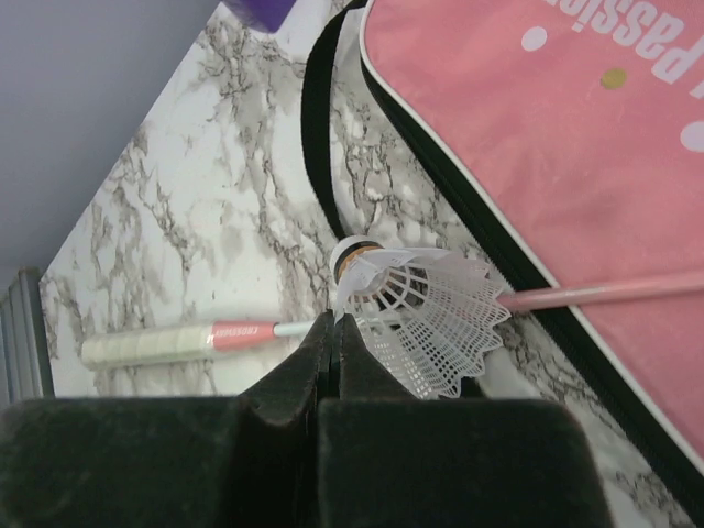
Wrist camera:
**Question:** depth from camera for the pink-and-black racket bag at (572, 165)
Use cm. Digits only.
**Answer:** 16.8

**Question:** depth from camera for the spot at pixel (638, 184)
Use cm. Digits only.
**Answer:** 15.5

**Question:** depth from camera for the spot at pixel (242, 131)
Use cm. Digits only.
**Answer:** 31.5

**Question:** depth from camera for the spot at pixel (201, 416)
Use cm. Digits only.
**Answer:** 3.3

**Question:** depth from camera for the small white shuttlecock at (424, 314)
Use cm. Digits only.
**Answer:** 18.9

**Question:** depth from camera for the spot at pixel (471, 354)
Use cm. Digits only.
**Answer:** 18.5

